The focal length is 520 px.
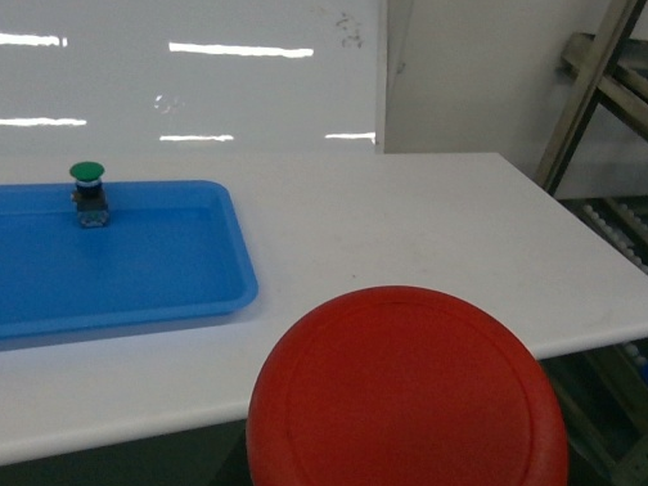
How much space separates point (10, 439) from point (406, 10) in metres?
0.83

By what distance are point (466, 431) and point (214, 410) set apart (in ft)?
1.46

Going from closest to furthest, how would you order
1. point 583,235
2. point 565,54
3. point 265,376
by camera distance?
point 265,376 < point 583,235 < point 565,54

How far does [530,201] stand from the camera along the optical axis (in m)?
0.90

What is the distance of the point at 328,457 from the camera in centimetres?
5.9

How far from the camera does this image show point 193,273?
604mm

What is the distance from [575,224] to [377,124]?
388mm

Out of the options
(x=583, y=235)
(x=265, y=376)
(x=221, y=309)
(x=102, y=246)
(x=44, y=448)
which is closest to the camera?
(x=265, y=376)

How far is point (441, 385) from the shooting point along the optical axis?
0.07 m

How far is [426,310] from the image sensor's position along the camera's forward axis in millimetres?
74

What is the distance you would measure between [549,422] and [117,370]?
19.20 inches

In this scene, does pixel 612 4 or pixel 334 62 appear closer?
pixel 334 62

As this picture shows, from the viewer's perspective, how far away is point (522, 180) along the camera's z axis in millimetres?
958

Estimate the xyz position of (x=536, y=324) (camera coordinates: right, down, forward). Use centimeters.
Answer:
(26.8, 10.3, 64.5)

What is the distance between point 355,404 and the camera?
6.7 cm

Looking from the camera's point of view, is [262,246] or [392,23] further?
[392,23]

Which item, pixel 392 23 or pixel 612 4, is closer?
pixel 392 23

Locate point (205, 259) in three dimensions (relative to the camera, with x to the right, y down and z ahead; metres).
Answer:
(-0.143, 0.019, 0.628)

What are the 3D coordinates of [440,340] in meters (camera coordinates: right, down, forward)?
(0.016, 0.013, 0.071)

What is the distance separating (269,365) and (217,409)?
0.44m

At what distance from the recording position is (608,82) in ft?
4.00

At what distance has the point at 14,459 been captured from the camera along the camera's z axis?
1.381 ft
